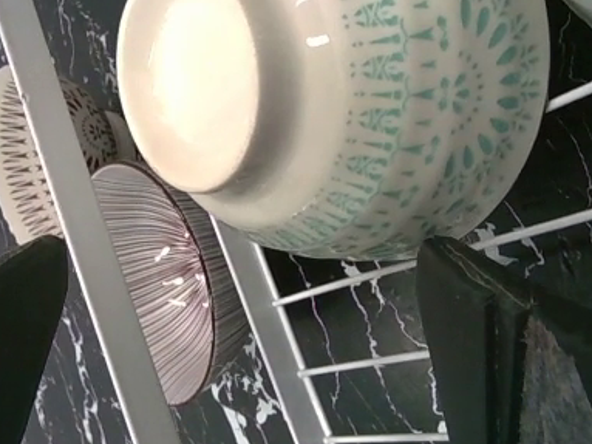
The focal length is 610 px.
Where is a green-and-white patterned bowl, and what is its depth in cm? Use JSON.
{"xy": [333, 42], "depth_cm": 11.8}
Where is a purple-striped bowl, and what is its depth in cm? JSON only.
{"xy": [175, 273], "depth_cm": 31.7}
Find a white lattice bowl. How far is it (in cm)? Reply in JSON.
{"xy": [20, 187], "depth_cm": 38.0}
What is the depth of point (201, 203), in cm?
15.5
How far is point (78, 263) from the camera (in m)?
0.186
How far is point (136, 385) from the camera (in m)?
0.187
